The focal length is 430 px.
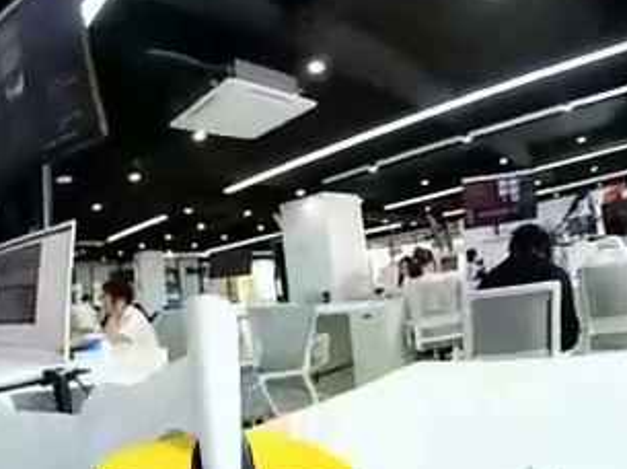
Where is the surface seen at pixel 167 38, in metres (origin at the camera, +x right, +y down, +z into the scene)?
(-1.019, -1.469, 2.835)

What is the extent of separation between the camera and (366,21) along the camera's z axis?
10.042ft

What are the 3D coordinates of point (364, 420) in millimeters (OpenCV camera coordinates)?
(101, 321, 707)

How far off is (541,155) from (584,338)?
16.103ft

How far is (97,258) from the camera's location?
197.86 inches

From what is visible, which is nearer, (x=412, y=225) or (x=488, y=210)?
(x=488, y=210)

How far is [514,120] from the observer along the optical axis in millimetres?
5024

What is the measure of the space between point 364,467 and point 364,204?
225.98 inches

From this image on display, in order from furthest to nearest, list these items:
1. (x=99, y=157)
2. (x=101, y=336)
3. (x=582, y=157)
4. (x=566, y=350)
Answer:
(x=582, y=157)
(x=99, y=157)
(x=101, y=336)
(x=566, y=350)

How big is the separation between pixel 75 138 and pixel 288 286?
5.239 meters

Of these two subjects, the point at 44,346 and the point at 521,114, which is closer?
the point at 44,346

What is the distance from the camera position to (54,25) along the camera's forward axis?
1.914ft

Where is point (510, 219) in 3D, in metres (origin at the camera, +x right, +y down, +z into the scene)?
(1.451, -0.113, 2.927)

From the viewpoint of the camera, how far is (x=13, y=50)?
617 mm

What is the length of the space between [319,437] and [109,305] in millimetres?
2230

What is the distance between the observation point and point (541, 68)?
11.441 feet

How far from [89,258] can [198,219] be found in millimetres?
1506

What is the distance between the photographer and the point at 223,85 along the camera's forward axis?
9.982ft

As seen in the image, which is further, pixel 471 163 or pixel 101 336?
pixel 471 163

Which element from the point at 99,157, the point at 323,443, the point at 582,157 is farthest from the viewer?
the point at 582,157

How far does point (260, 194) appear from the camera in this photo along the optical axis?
18.556 ft

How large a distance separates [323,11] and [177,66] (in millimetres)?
1259

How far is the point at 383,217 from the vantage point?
6087mm
